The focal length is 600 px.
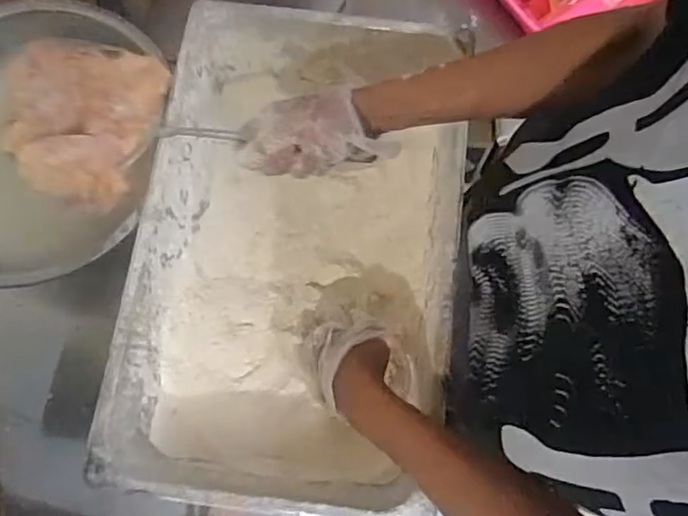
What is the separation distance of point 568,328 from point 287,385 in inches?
16.99

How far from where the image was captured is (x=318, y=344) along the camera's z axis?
2.067ft

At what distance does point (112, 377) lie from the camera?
1.911 ft

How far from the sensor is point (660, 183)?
0.881 feet

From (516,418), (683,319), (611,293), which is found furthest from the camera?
(516,418)

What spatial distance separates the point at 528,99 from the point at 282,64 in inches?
14.35

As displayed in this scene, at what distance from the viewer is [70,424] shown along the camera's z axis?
0.894 meters

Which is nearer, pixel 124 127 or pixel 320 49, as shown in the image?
pixel 124 127

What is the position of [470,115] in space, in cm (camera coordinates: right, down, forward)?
(11.3, -12.7, 52.8)

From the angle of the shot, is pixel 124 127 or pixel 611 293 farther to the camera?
pixel 124 127

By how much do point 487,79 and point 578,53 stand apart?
7.6 centimetres

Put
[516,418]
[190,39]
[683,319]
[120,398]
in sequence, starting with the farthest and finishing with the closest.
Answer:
1. [190,39]
2. [120,398]
3. [516,418]
4. [683,319]

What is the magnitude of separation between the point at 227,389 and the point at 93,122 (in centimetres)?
32.8

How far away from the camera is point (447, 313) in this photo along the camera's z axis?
1.949 feet

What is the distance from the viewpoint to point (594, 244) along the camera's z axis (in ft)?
1.054

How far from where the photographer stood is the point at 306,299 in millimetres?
730

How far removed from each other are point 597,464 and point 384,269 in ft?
1.452

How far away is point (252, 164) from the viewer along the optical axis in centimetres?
54.8

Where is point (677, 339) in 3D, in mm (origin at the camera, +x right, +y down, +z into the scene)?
(150, 37, 267)

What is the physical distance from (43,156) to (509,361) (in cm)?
46.9

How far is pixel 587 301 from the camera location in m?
0.334

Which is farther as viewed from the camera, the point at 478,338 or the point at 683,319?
the point at 478,338

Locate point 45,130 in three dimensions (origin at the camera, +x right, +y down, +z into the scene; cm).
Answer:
(-30.9, -13.3, 62.5)
